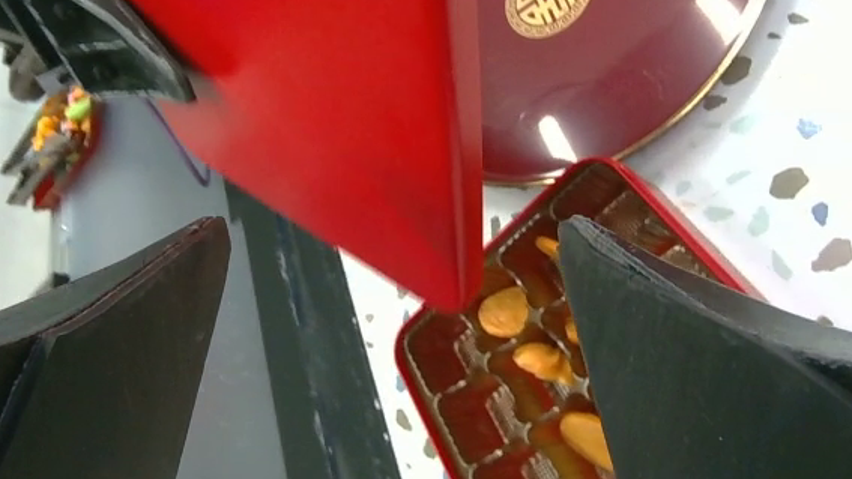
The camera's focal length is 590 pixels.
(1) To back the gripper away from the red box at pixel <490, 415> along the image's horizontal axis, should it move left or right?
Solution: left
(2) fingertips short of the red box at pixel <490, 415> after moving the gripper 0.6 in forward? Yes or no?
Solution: yes
